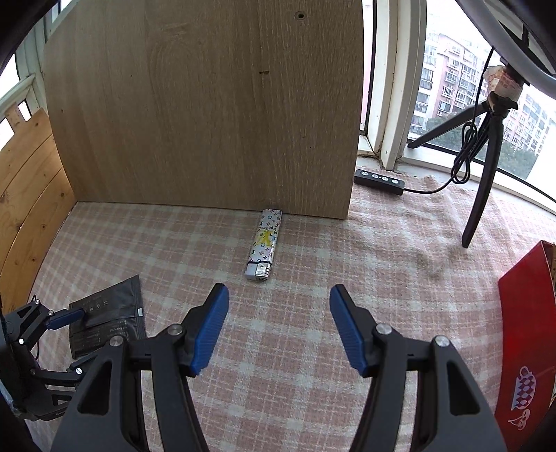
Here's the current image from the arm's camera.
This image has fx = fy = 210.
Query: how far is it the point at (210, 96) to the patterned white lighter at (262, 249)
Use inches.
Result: 6.2 in.
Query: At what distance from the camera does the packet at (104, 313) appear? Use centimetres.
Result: 16.5 cm.
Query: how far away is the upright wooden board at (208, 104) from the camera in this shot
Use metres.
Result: 0.169 m.
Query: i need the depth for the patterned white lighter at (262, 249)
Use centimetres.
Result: 20.4 cm.
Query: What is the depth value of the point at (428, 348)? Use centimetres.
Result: 6.3 cm.
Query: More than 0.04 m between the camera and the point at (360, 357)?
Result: Yes.
